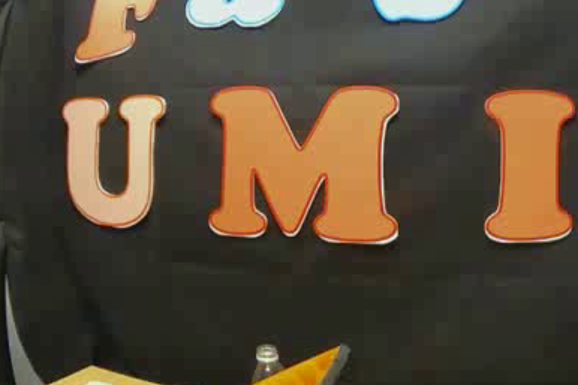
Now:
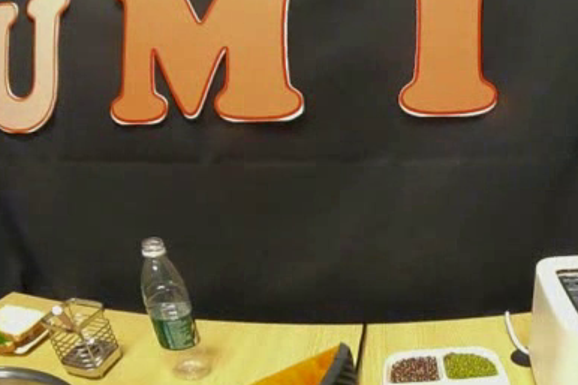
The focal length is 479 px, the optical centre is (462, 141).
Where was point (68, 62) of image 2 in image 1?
[163, 168]
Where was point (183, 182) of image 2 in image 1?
[277, 287]
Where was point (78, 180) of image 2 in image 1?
[170, 277]
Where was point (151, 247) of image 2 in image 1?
[266, 354]
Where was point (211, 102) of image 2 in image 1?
[310, 223]
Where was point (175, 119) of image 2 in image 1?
[274, 235]
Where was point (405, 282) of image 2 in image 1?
[483, 384]
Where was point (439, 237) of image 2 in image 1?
[517, 345]
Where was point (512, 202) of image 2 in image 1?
out of view
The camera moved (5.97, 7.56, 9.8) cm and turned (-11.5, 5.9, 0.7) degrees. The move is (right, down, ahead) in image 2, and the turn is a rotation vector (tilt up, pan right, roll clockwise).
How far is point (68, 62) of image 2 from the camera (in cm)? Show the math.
Match in image 1: (163, 168)
Lens distortion: too large to triangulate
Estimated depth ≈ 67.1 cm
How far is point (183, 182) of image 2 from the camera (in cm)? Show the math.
Match in image 1: (277, 287)
Lens distortion: too large to triangulate
Estimated depth ≈ 73.3 cm
